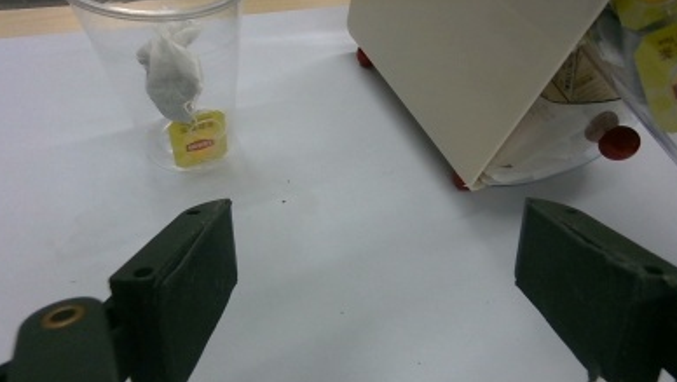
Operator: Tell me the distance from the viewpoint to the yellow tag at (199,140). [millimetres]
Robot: 194 millimeters.
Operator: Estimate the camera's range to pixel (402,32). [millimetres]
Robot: 219 millimeters.
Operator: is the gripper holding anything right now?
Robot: No, it's empty.
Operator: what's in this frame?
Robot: A white tabletop seen between two dark gripper fingers, with a clear plastic cup holding a tea bag at the upper left and a tilted beige box-like object with red round feet at the upper right.
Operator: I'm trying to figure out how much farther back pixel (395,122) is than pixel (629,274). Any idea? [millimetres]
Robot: 190 millimeters.
